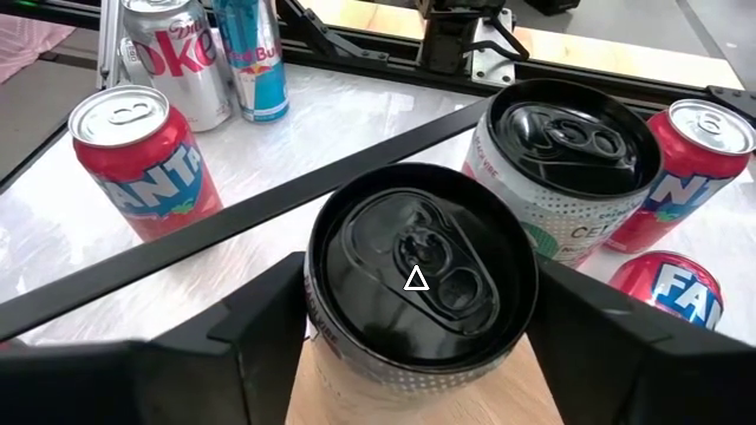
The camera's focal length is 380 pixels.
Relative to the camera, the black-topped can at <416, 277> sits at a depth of 9.2 cm.
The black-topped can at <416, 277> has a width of 5.5 cm.
